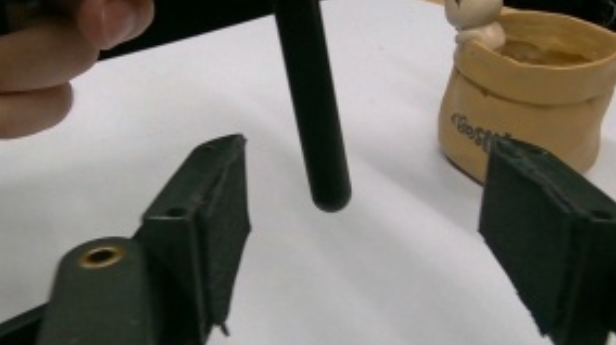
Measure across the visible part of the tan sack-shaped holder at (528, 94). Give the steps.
Actual size: about 7.4 cm
Opposite edges: (450, 79), (601, 118)
Size in the image = sqrt((601 - 450)^2 + (118 - 79)^2) = 156 px
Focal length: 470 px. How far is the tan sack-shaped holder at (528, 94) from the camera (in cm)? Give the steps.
Depth = focal length * actual size / size in the image = 470 * 7.4 / 156 = 22.3 cm
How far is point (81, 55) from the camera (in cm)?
15.9
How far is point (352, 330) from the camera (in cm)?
18.8
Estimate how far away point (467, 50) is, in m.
0.234
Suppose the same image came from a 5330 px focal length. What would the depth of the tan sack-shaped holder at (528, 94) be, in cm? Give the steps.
Depth = focal length * actual size / size in the image = 5330 * 7.4 / 156 = 252.8 cm
